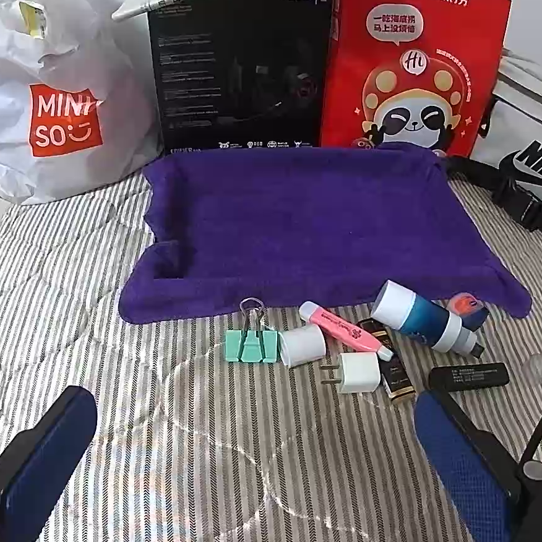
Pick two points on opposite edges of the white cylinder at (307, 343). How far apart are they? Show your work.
Real size ~ 3.5 cm
Opposite edges: (280, 351), (324, 338)
Size in the image = sqrt((324 - 280)**2 + (351 - 338)**2) = 46 px
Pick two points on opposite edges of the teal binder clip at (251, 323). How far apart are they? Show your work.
Real size ~ 5.5 cm
Opposite edges: (251, 297), (251, 363)
Size in the image = 363 - 297 = 66 px
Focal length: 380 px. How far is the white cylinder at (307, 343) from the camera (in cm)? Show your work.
Distance from the camera = focal length * real size / size in the image = 380 * 3.5 / 46 = 28.9 cm
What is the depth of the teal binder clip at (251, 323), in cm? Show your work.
Distance from the camera = focal length * real size / size in the image = 380 * 5.5 / 66 = 31.7 cm
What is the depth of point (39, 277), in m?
0.364
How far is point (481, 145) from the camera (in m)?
0.466
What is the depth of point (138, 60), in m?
0.392
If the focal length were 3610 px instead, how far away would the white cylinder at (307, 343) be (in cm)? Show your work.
Distance from the camera = focal length * real size / size in the image = 3610 * 3.5 / 46 = 274.7 cm
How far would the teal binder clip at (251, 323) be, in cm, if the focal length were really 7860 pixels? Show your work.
Distance from the camera = focal length * real size / size in the image = 7860 * 5.5 / 66 = 655.0 cm
